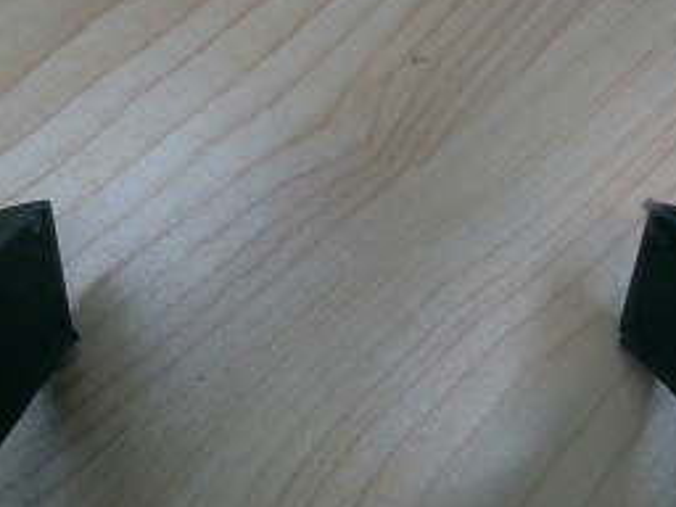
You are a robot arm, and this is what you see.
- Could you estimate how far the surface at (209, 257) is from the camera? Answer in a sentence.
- The distance between the camera and the surface at (209, 257) comes out to 10.0 centimetres.
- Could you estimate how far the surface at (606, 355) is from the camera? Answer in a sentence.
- The distance between the camera and the surface at (606, 355) comes out to 9.8 centimetres.
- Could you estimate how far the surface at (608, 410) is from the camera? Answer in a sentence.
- The distance between the camera and the surface at (608, 410) comes out to 9.5 centimetres.
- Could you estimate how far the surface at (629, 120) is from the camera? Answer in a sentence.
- The distance between the camera and the surface at (629, 120) comes out to 11.6 centimetres.
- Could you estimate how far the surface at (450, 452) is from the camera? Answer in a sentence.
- The distance between the camera and the surface at (450, 452) comes out to 9.1 centimetres.
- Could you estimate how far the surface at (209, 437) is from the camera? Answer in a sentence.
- The distance between the camera and the surface at (209, 437) comes out to 8.9 centimetres.
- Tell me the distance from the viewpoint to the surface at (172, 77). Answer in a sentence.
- The depth at the surface at (172, 77) is 11.3 centimetres.
